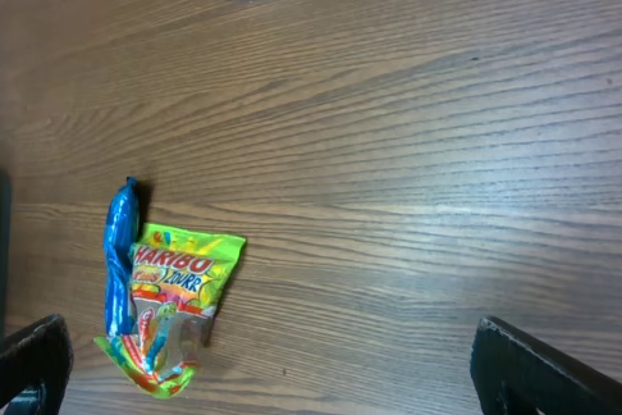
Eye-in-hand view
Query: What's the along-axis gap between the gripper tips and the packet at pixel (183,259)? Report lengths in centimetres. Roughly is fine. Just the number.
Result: 26
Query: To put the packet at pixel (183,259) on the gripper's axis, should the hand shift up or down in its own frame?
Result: down
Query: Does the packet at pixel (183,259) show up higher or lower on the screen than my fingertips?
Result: higher
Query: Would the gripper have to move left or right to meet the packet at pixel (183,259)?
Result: left
